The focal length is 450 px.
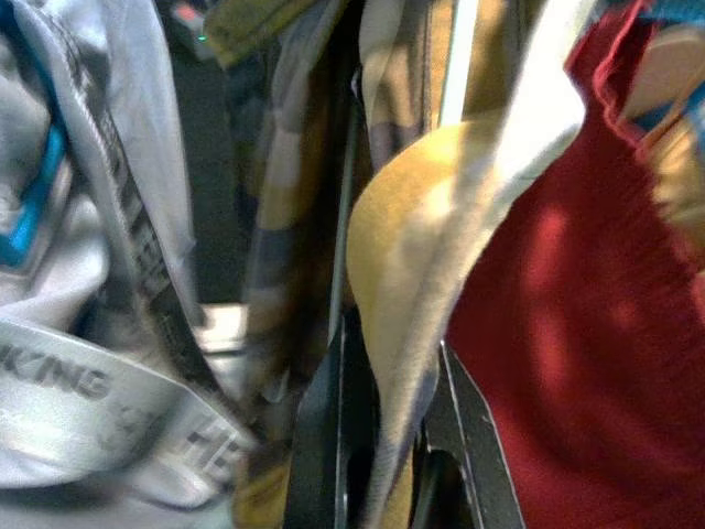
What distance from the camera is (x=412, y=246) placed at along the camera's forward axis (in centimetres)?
6.1

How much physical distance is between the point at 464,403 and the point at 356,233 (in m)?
0.034

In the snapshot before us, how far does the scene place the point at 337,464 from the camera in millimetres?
62

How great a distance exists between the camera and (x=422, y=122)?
0.080 meters

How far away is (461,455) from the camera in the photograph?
0.220 ft

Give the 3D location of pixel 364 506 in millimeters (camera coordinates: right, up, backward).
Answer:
(1, -34, -63)

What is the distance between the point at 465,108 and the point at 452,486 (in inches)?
2.29

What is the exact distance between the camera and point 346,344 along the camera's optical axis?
7.9 cm

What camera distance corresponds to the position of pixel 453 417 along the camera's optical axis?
72 millimetres

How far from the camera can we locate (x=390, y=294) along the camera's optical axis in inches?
2.52

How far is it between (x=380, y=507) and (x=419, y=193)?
0.044 metres

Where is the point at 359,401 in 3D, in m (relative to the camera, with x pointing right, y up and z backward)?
(0.000, -0.021, -0.068)

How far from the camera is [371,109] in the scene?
8.9 centimetres

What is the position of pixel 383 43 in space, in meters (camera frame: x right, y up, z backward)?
(0.005, 0.042, -0.085)

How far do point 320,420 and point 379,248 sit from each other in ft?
0.089

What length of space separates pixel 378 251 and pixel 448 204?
0.012 metres

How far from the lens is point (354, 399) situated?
68 mm
